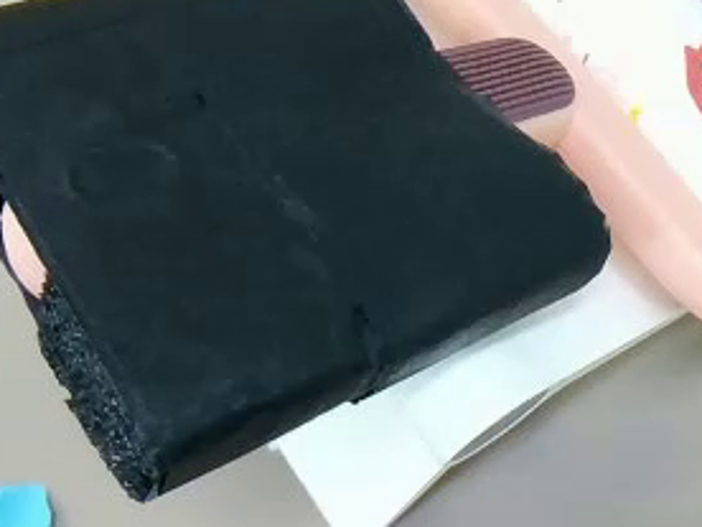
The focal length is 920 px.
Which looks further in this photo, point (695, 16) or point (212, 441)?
point (695, 16)

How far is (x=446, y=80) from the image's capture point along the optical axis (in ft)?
0.501

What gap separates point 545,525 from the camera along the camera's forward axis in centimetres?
23.0

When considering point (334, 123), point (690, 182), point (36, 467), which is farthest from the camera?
point (36, 467)

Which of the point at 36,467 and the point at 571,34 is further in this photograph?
the point at 36,467

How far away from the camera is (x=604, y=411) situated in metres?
0.231

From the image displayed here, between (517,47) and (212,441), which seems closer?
(212,441)

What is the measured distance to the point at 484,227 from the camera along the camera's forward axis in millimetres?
138

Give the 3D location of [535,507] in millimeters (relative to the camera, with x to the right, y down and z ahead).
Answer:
(47, 64, 232)

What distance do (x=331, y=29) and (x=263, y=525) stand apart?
0.499 feet

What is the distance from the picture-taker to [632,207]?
177mm

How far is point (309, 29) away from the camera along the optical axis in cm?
14.9

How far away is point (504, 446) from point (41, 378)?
14.5 cm

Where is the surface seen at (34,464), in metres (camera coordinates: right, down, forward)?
(-0.101, 0.063, 0.276)

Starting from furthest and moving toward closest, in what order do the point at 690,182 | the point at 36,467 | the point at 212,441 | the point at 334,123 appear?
the point at 36,467 → the point at 690,182 → the point at 334,123 → the point at 212,441

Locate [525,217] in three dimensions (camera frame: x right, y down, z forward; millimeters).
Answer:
(27, -7, 141)

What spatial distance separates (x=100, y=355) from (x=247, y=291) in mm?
21

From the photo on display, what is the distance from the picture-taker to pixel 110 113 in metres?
0.129

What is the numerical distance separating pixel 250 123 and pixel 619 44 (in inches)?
3.57

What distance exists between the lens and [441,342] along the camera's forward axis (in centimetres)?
13.0

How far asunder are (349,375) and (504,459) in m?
0.128

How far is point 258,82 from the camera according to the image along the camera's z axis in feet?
0.458
